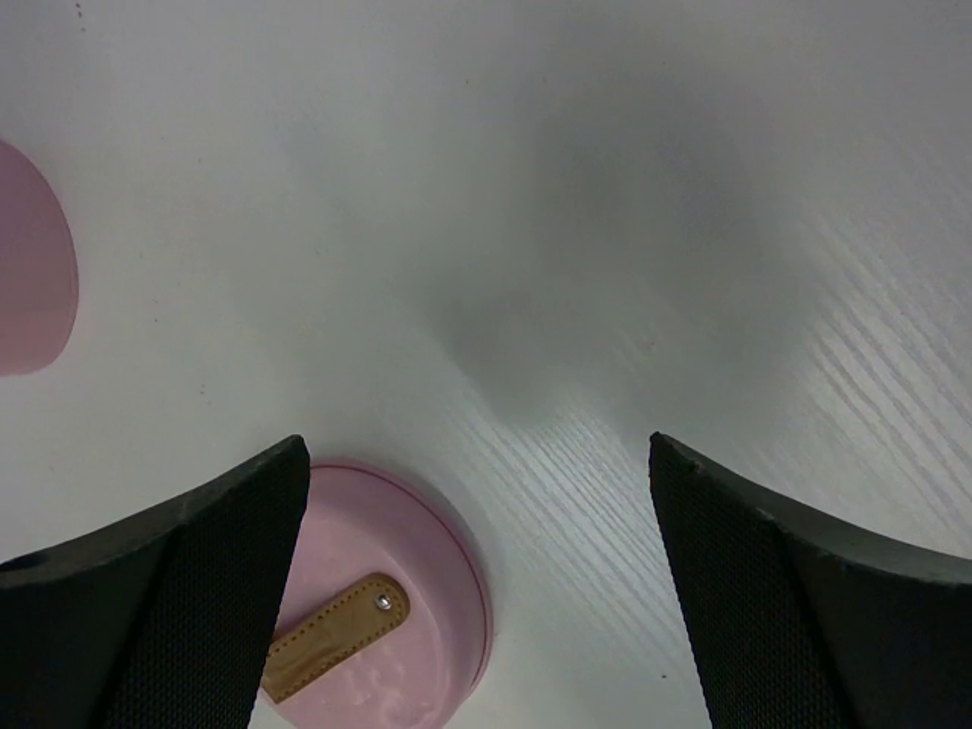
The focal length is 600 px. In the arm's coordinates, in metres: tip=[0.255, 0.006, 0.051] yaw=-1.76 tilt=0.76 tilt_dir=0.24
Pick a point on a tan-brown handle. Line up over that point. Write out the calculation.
Tan-brown handle: at (372, 606)
Spot straight below the gripper: (526, 407)
Error right in the picture ~ -0.044 m
Error up in the picture ~ -0.067 m
Picture right, in the arm's axes = (cos(yaw), sin(yaw)) = (cos(-1.76), sin(-1.76)) = (-0.188, -0.982)
Picture up, in the arm's axes = (-sin(yaw), cos(yaw)) = (0.982, -0.188)
Move = error right * picture right + error up * picture up = -0.044 * (-0.188, -0.982) + (-0.067) * (0.982, -0.188) = (-0.058, 0.056) m
Goal = tip + move = (0.255, 0.006) + (-0.058, 0.056) = (0.197, 0.062) m
Distance to move = sqrt((-0.058)**2 + 0.056**2) = 0.081 m
Lined up already (within 0.02 m)? 0.081 >= 0.02, so no
